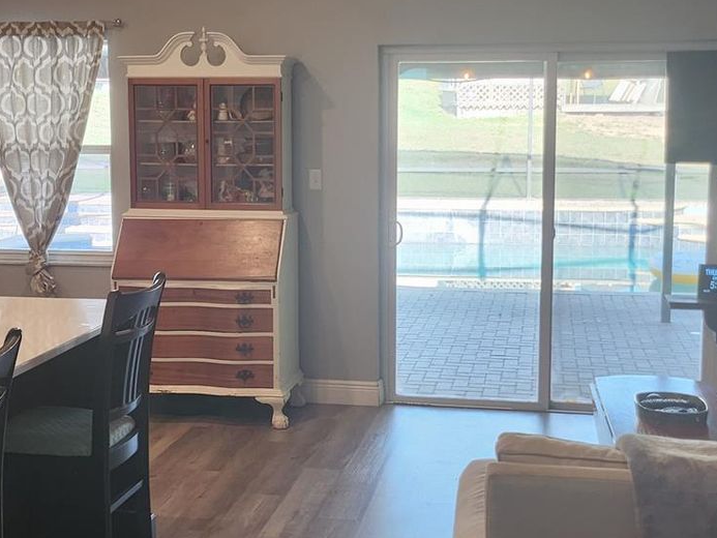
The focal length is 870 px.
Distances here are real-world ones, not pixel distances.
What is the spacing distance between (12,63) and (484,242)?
291 centimetres

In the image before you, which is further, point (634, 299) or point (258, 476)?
point (634, 299)

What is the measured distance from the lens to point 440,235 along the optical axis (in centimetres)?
493

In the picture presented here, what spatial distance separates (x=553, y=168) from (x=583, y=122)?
0.30 metres

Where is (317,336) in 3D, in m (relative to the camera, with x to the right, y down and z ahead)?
(-0.24, 0.39, 4.98)

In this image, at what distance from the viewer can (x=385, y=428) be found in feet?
15.0

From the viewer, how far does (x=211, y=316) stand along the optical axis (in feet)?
14.9

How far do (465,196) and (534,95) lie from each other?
0.66 meters

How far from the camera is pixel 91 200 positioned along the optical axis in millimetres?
5137

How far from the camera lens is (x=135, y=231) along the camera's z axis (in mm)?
4663

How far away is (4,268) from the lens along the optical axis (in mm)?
5257

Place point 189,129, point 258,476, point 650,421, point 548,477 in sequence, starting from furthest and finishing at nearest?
point 189,129, point 258,476, point 650,421, point 548,477

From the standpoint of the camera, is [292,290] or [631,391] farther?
[292,290]

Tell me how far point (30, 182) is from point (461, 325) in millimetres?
2657

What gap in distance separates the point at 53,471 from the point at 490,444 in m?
2.26

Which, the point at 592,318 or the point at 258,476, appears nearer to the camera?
the point at 258,476

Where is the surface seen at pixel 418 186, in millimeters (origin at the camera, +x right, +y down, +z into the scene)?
(340, -467, 4918)

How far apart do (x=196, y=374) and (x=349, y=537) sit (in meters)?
1.56

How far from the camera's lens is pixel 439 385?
16.5ft

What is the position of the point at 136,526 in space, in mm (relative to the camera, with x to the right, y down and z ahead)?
(-767, 885, 3018)

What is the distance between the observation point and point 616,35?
451 cm

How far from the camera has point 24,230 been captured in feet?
16.7

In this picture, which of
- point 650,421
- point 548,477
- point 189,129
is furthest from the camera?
point 189,129
